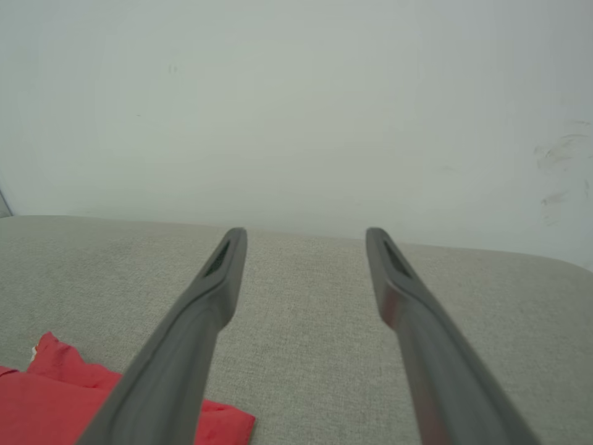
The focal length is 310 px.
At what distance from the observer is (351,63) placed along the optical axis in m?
0.533

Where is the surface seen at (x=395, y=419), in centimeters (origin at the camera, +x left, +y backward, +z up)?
(-7.6, -23.0, -15.2)

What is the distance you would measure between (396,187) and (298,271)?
329 mm

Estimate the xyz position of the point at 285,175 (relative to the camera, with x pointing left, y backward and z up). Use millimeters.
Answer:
(24, -656, 101)

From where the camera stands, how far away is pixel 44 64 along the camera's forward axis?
0.662 m

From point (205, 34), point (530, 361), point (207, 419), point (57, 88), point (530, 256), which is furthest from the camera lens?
point (57, 88)

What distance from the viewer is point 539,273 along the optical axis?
398 millimetres

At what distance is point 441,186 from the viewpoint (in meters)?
0.598

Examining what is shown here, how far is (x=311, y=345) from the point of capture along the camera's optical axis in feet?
0.952

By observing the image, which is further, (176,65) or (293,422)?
(176,65)

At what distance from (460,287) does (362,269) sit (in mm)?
121

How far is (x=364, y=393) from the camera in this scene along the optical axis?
0.813 feet

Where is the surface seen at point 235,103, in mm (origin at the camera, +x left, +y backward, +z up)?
(124, -610, 240)

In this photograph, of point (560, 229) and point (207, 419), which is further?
point (560, 229)

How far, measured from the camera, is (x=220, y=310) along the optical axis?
85mm

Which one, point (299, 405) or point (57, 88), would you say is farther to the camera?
point (57, 88)

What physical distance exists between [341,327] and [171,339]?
263 millimetres

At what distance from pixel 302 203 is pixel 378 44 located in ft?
1.101

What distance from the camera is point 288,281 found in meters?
0.379

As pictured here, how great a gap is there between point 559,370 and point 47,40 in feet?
3.326

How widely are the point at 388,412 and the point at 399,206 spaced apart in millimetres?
466

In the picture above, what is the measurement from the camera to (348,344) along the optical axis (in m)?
0.291

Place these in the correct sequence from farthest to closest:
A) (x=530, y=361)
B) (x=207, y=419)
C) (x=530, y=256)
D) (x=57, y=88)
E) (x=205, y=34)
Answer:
(x=57, y=88) → (x=205, y=34) → (x=530, y=256) → (x=530, y=361) → (x=207, y=419)
